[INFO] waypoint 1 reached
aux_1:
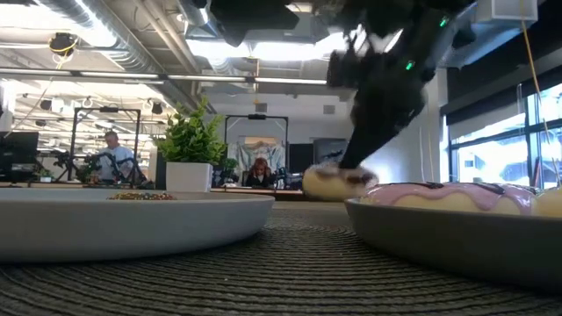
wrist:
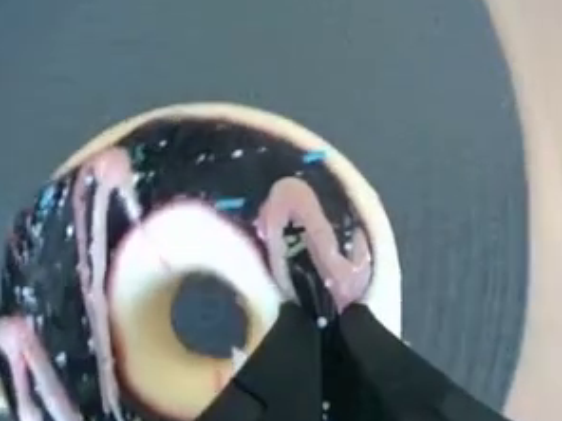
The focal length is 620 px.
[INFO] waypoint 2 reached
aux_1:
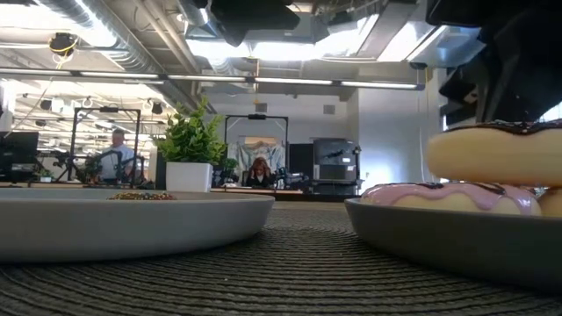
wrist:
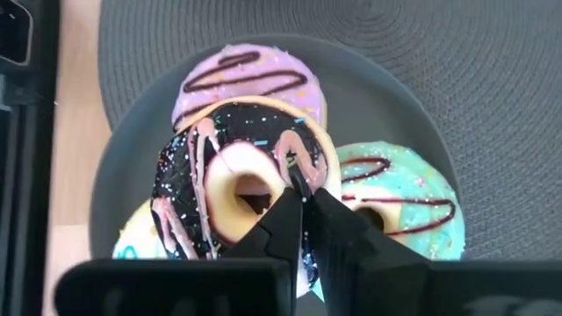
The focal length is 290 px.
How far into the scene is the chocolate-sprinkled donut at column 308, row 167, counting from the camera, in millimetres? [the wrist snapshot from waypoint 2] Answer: Around 106 millimeters.
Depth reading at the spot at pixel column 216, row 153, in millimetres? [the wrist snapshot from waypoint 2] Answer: Around 109 millimeters.
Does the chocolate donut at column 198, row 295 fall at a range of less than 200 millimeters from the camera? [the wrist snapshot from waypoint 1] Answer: Yes.
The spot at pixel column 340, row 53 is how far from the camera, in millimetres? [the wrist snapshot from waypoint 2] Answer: Around 159 millimeters.
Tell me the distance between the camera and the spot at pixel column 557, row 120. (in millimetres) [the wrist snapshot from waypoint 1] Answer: Around 183 millimeters.
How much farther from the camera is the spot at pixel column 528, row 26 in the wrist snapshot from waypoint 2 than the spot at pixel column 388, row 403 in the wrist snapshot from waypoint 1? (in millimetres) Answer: 97 millimeters.
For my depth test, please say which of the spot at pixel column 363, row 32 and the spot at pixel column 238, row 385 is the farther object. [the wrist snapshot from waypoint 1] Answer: The spot at pixel column 363, row 32.
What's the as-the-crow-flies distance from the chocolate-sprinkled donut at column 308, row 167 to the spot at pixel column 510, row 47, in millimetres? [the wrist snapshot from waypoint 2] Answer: Around 156 millimeters.
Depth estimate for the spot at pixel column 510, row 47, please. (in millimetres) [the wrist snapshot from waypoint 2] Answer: Around 168 millimeters.
